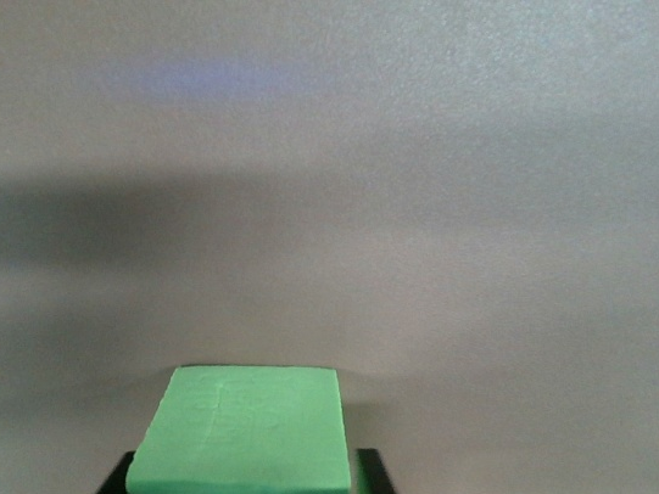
Could you estimate how far the green block at [239, 473] is from the camera? Roughly is fine.
=> Close to 0.12 m.
